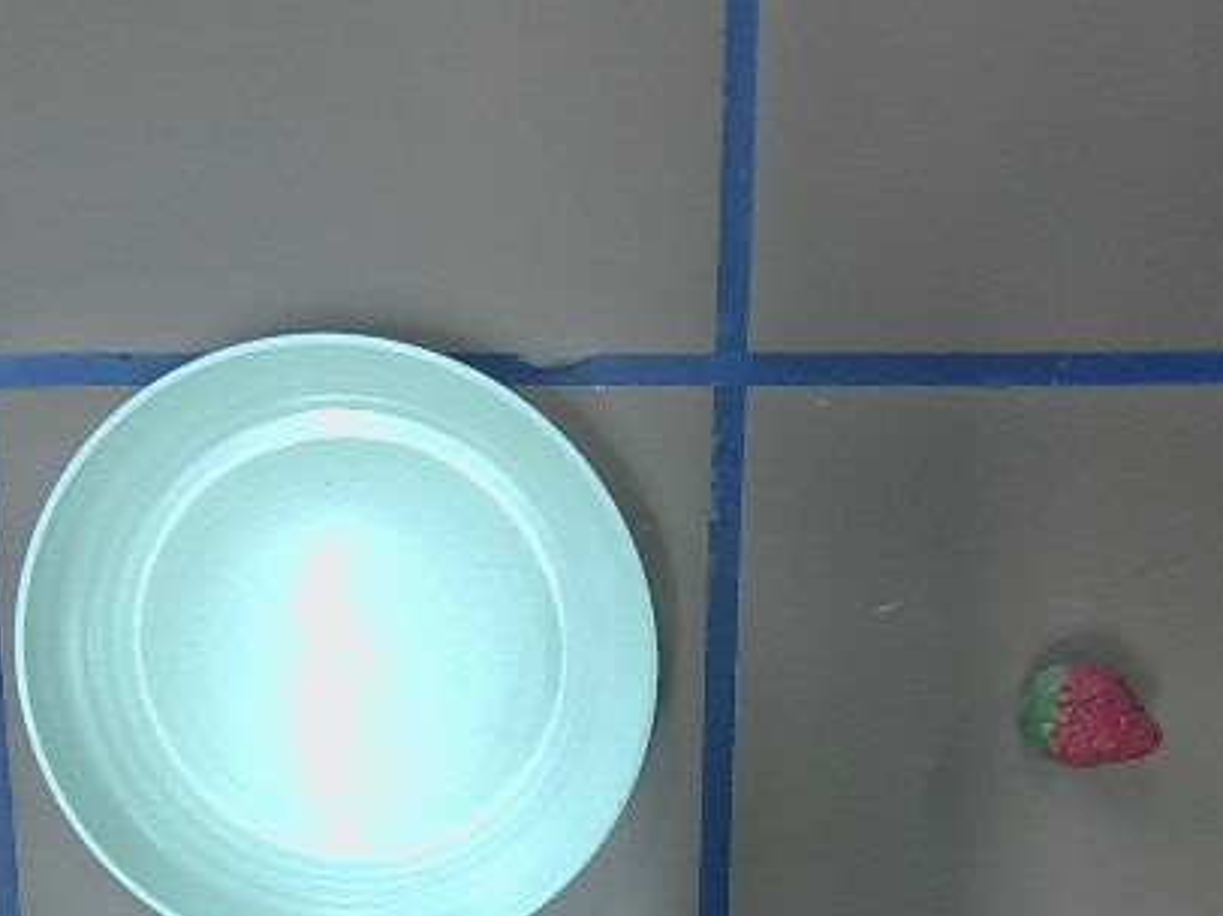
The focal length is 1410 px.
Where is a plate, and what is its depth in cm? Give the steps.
Pixel: (341, 637)
Endpoints: (16, 652), (655, 652)
Apparent size = 655 - 16 = 639 px
True size: about 19.5 cm
Distance from the camera = focal length * true size / apparent size = 1410 * 19.5 / 639 = 43.0 cm
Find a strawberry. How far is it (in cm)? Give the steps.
Pixel: (1082, 718)
Endpoints: (1091, 664), (1091, 766)
Apparent size = 766 - 664 = 102 px
True size: about 3.0 cm
Distance from the camera = focal length * true size / apparent size = 1410 * 3.0 / 102 = 41.5 cm
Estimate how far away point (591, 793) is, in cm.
43.7
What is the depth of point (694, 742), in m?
0.449
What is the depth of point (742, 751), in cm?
44.8
